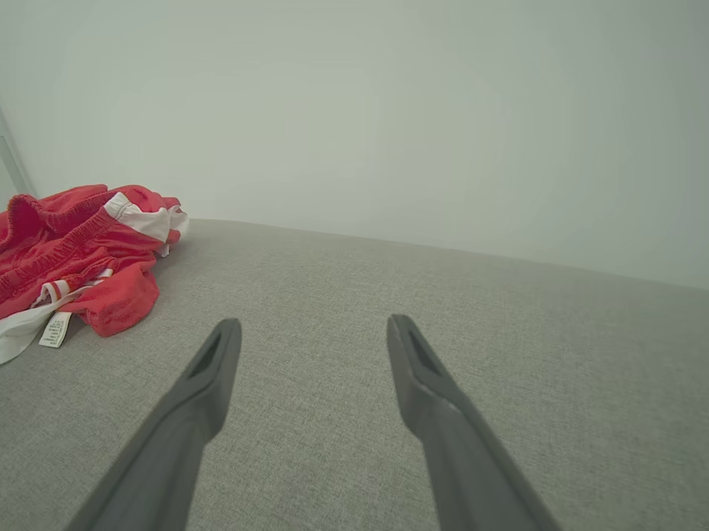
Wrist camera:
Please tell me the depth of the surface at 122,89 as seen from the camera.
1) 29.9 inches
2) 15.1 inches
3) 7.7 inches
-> 1) 29.9 inches
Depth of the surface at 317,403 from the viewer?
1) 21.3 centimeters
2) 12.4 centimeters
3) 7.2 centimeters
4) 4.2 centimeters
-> 1) 21.3 centimeters
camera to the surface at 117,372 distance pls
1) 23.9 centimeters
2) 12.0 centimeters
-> 1) 23.9 centimeters
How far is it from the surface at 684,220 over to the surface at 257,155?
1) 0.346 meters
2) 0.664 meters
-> 2) 0.664 meters
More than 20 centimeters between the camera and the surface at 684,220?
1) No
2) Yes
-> 2) Yes
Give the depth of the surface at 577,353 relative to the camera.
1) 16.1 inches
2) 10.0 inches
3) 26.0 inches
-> 2) 10.0 inches
